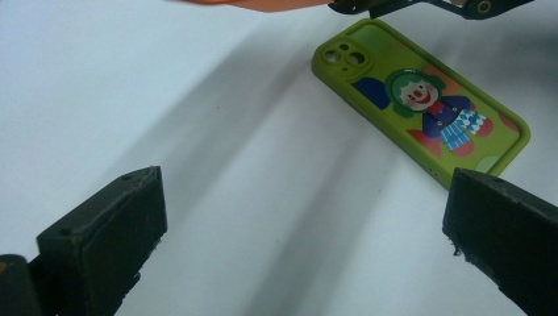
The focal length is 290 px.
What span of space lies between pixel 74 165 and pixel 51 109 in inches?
2.14

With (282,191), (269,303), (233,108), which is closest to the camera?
(269,303)

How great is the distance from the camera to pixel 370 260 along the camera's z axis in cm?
16.9

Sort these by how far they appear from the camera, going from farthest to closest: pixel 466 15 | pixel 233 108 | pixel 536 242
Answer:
1. pixel 233 108
2. pixel 466 15
3. pixel 536 242

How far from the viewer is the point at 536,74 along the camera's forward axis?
0.230 metres

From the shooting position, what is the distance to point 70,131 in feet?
0.672

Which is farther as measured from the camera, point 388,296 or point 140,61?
point 140,61

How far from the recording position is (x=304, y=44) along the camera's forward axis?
9.50 inches

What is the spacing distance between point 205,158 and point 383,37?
17.1 centimetres

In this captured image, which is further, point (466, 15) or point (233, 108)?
point (233, 108)

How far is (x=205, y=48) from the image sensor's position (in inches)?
9.41

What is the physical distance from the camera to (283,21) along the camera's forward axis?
0.252 metres

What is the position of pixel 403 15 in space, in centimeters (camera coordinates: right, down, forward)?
(11.3, -13.0, 25.7)

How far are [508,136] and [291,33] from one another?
0.179 metres

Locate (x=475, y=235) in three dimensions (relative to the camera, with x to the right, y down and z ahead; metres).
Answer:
(0.053, 0.021, 0.077)

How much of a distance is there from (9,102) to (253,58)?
0.188 meters

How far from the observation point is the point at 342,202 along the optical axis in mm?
184

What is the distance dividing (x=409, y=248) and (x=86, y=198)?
0.677 ft

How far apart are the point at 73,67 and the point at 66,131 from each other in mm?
61

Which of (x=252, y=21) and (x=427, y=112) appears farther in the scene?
(x=252, y=21)

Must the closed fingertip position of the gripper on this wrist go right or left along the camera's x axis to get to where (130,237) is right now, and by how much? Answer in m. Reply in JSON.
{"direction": "left", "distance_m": 0.046}

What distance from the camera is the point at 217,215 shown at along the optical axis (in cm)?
17.9

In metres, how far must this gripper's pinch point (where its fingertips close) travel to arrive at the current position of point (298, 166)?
0.080

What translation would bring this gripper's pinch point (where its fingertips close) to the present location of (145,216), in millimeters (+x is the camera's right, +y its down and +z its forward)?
(-45, 8, -38)

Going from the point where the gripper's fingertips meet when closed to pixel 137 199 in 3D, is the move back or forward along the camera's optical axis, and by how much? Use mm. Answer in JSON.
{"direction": "back", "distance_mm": 41}

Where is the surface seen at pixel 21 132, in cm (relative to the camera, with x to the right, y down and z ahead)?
(-18.5, -1.9, 20.4)

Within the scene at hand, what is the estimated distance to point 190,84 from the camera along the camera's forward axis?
22.3cm
